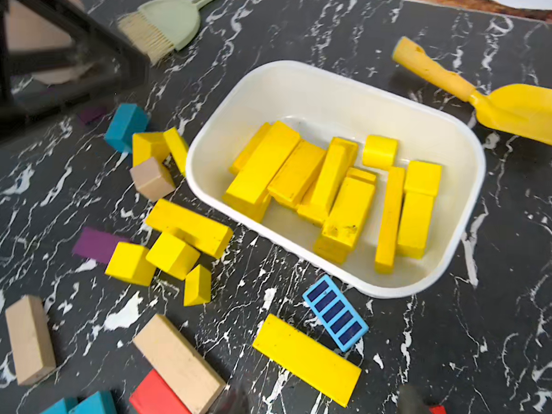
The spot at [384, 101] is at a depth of 284 millimetres.
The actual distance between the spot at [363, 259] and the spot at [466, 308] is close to 98 millimetres.
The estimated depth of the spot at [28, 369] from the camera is 312 millimetres.
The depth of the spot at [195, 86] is 443 millimetres.
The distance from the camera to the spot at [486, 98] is 314 millimetres.
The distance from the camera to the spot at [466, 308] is 245 millimetres.
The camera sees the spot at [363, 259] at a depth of 280 millimetres.
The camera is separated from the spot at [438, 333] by 243 millimetres.
